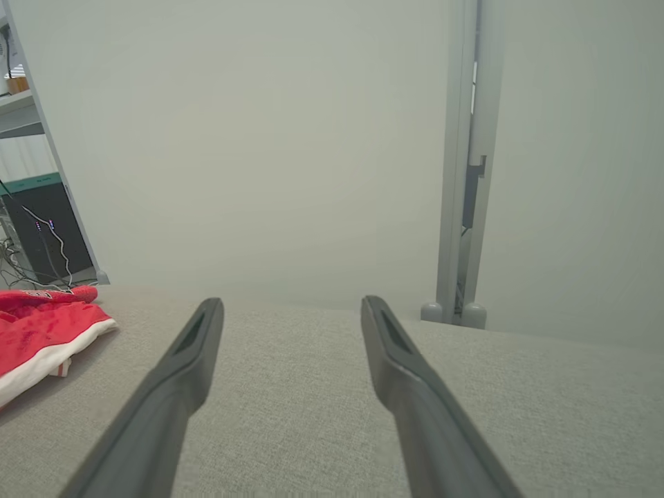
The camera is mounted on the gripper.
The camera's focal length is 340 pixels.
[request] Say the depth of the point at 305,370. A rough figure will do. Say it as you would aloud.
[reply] thirty-one centimetres
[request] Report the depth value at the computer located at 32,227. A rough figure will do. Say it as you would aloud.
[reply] one hundred twenty-four centimetres
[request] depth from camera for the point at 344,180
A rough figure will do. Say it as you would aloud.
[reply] sixty-four centimetres
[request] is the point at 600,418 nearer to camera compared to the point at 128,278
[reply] yep
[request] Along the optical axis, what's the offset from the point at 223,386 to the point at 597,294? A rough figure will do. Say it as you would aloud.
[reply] thirty-one centimetres
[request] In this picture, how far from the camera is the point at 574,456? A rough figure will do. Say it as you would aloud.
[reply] twenty-three centimetres
